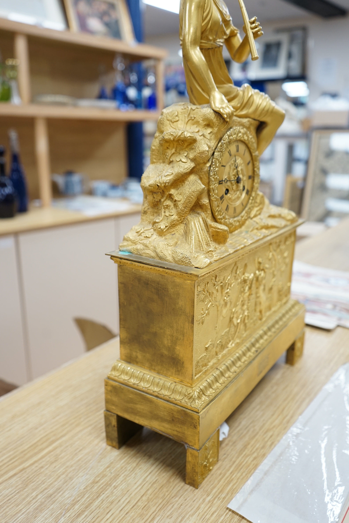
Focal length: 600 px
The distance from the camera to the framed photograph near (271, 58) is 15 feet.
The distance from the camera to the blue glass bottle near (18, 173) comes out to 6 feet.
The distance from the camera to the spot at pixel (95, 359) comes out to 4 feet.
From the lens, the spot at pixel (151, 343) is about 3 feet away.
